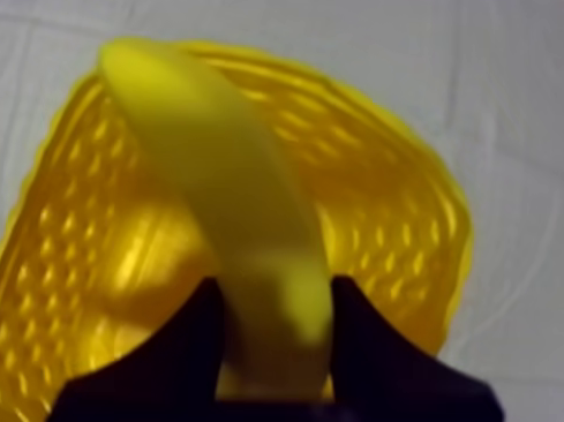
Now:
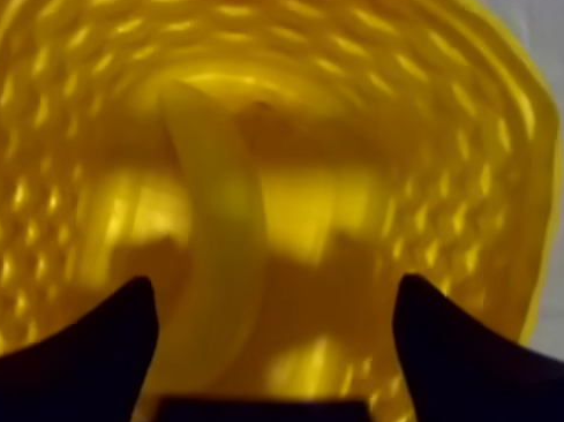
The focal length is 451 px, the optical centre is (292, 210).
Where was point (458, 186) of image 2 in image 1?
[396, 268]
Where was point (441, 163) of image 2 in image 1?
[387, 249]
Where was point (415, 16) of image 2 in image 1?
[376, 140]
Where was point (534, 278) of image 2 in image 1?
[431, 343]
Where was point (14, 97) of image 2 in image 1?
[79, 154]
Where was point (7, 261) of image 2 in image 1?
[50, 269]
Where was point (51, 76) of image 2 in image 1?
[105, 142]
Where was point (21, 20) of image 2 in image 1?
[93, 102]
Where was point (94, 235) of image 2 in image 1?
[112, 261]
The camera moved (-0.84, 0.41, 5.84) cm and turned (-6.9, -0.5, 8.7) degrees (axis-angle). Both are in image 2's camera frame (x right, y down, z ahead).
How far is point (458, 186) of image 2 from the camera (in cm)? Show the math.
Match in image 1: (396, 268)
Lens distortion: too large to triangulate
Estimated depth ≈ 17.1 cm
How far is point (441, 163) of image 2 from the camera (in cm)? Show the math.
Match in image 1: (387, 249)
Lens distortion: too large to triangulate
Estimated depth ≈ 18.0 cm
